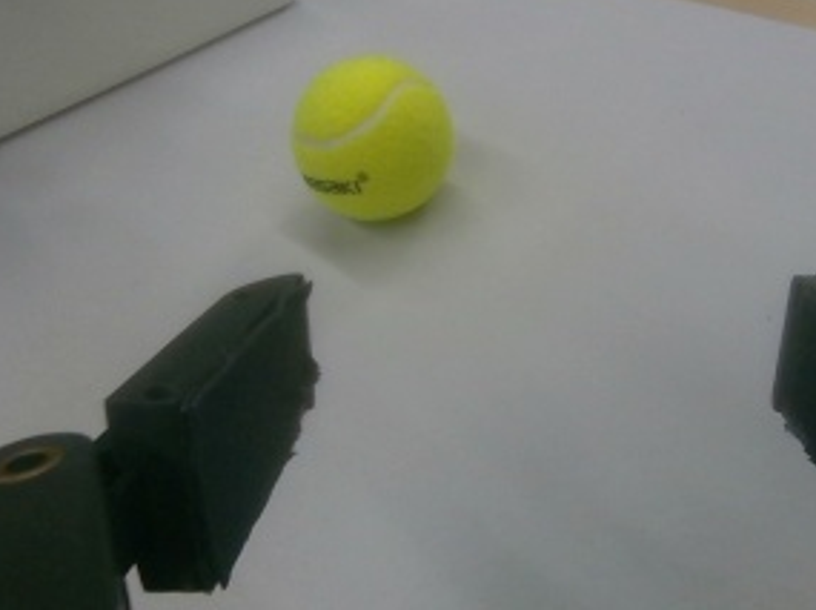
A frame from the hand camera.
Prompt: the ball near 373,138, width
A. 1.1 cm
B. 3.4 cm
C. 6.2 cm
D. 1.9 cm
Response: C

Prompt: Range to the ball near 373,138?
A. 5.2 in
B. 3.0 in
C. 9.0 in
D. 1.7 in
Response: C

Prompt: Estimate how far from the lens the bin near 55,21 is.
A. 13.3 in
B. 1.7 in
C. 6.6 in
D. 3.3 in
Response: A

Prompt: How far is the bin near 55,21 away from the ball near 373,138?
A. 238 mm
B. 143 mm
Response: A

